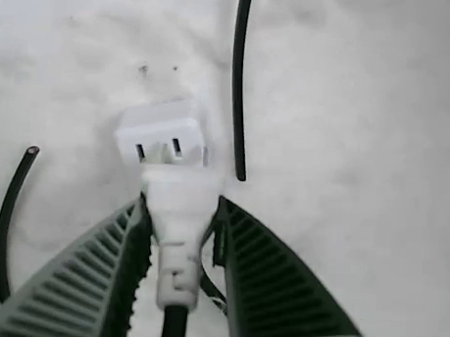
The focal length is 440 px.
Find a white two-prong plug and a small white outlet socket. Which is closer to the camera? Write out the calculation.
White two-prong plug: at (175, 192), depth ≈ 12.5 cm
Small white outlet socket: at (160, 135), depth ≈ 16.0 cm
Comparison: 12.5 < 16.0
Closer: white two-prong plug
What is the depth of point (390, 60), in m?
0.164
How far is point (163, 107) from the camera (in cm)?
16.7
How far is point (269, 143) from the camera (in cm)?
17.7
